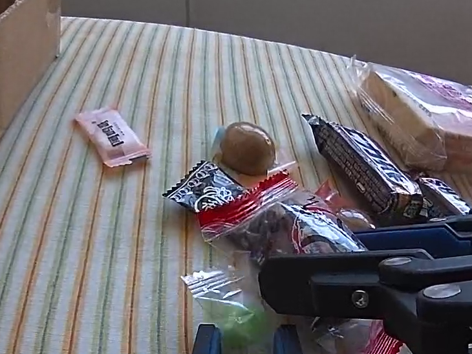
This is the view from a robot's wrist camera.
If you cut the photo in half but wanted to keep the part of the striped cloth at x=66, y=246, which half would you keep, left or right?
=> Left
After a pan to centre the striped cloth at x=66, y=246 that goes twice as far as needed, on which side of centre does the striped cloth at x=66, y=246 end up, right or left?
=> Right
